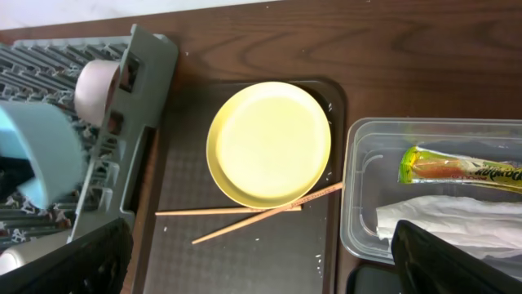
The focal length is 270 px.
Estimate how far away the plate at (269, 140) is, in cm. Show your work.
Actual span ≈ 18.6 cm
Opposite edges: (211, 173), (325, 116)
Apparent span = √((325 − 211)² + (173 − 116)²) = 127 px
Distance = focal length × actual span / apparent span = 270 × 18.6 / 127 = 39.5 cm
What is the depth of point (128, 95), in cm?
41.0
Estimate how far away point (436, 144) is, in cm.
30.5
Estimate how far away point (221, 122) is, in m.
0.416
